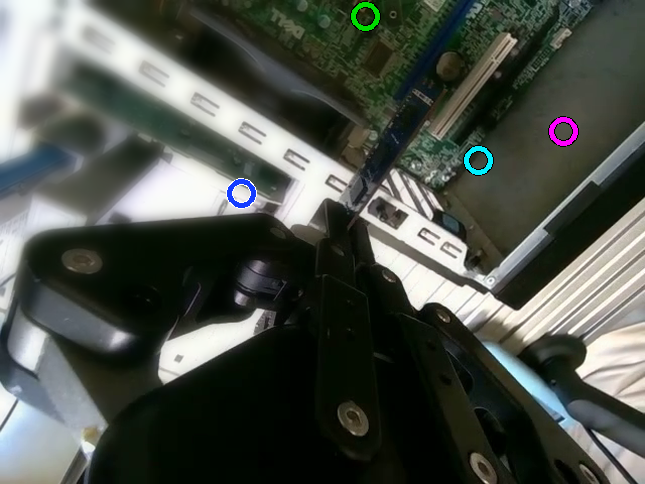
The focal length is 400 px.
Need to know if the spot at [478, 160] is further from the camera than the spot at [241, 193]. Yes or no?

yes

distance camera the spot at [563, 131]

Depth: 25.9 cm.

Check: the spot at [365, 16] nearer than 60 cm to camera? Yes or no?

yes

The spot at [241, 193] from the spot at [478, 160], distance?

19.6 cm or so.

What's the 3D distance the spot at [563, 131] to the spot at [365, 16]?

About 15.8 cm, straight-line.

